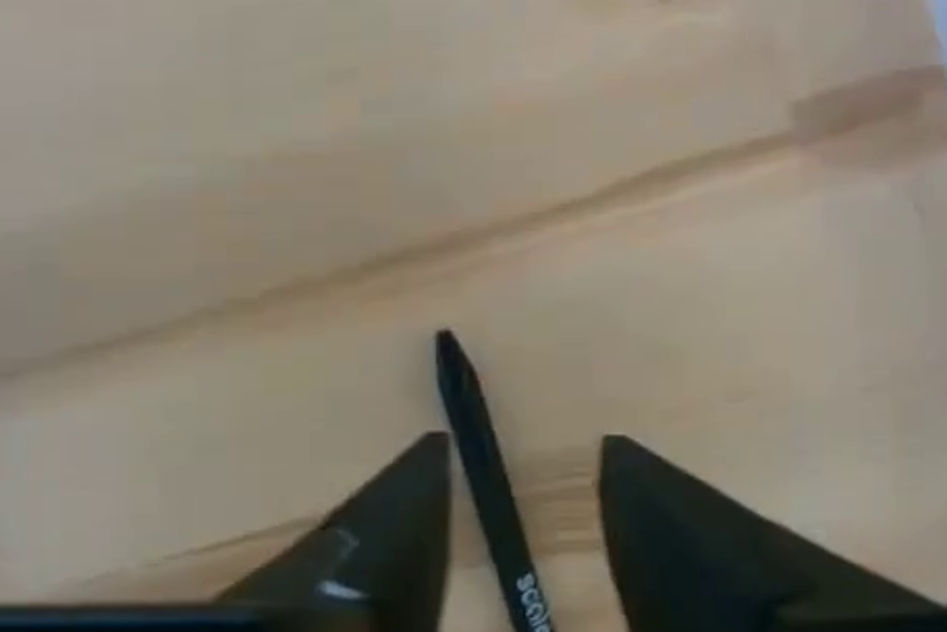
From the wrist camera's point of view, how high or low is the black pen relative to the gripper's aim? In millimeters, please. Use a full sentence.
Looking through the wrist camera, the vertical separation between the gripper's forward line and the black pen is 77 mm down.

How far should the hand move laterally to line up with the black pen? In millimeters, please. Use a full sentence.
The left/right displacement of the black pen relative to the tool tip is 7 mm right.

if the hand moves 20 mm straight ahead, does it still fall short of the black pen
yep

